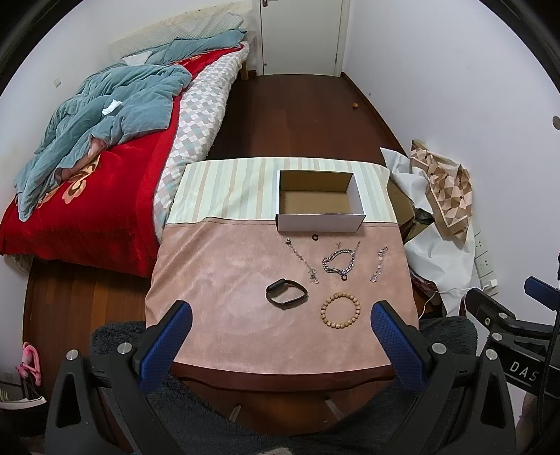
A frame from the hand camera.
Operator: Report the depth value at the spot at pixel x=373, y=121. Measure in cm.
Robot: 151
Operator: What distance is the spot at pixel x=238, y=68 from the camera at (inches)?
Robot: 46
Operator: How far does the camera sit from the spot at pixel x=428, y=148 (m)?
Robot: 0.94
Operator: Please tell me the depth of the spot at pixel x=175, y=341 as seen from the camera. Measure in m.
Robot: 0.08
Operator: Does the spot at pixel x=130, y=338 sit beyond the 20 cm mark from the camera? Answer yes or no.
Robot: Yes.
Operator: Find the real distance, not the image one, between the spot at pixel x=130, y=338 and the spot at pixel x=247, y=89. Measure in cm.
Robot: 213
